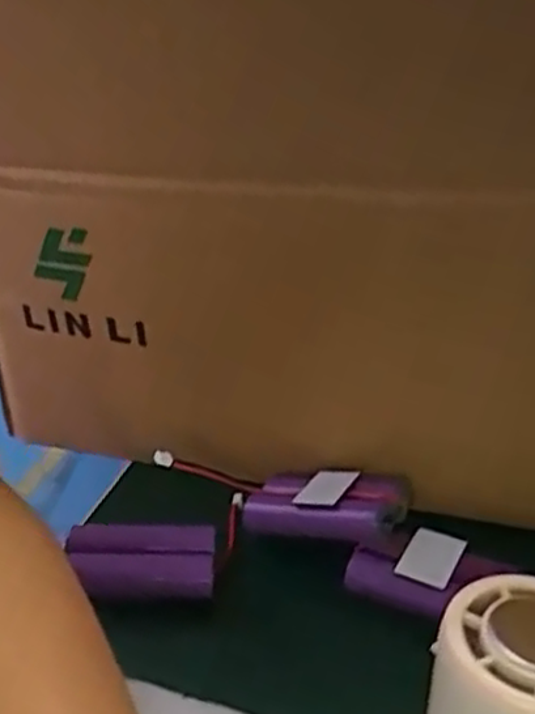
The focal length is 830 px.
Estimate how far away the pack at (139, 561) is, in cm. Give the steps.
Edges: (67, 558), (215, 558)
Physical span ≈ 6.3 cm
Span in the image = 215 - 67 = 148 px
Distance = focal length · physical span / span in the image = 830 · 6.3 / 148 = 35.3 cm
